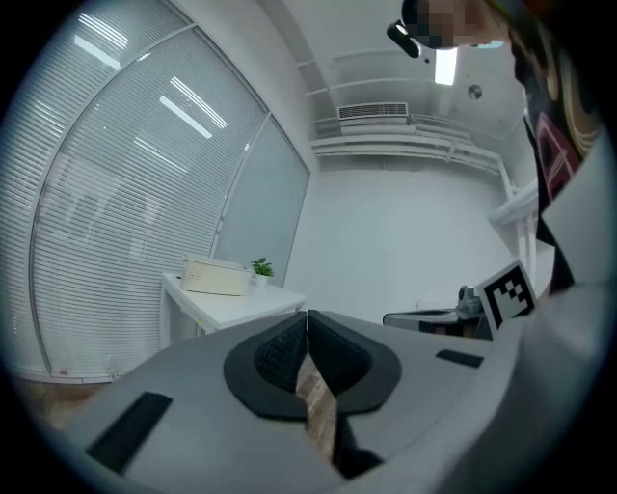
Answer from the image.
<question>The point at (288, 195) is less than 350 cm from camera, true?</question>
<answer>yep</answer>
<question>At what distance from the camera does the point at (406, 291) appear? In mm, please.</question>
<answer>1545 mm</answer>
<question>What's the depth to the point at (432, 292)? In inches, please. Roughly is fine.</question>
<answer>57 in</answer>
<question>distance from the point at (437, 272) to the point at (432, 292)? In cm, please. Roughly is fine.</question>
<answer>27 cm</answer>
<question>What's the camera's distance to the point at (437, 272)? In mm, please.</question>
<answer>1477 mm</answer>
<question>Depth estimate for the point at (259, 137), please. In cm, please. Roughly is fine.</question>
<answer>113 cm</answer>
